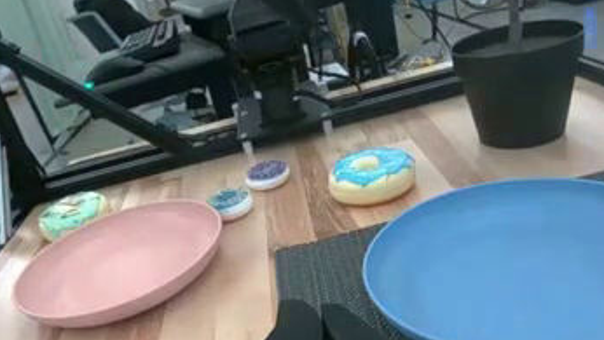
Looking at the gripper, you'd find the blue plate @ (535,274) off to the right in this shot.
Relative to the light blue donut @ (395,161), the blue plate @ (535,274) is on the right in the image.
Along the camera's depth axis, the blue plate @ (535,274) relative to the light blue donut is closer.
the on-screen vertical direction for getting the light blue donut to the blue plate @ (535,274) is down
